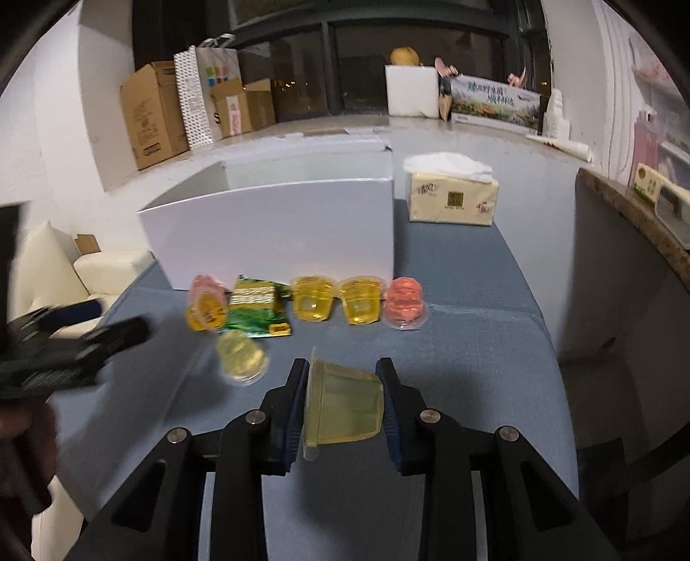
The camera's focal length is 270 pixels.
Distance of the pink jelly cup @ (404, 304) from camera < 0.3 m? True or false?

True

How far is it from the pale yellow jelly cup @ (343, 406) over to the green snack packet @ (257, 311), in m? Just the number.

0.166

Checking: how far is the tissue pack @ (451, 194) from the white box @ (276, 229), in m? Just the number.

0.257

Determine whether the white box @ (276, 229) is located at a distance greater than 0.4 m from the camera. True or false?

False

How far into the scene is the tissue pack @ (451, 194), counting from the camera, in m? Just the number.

0.334

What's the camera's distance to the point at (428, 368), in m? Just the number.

0.197

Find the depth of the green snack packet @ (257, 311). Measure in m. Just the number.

0.240

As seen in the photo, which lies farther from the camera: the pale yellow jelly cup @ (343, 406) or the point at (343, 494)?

point at (343, 494)

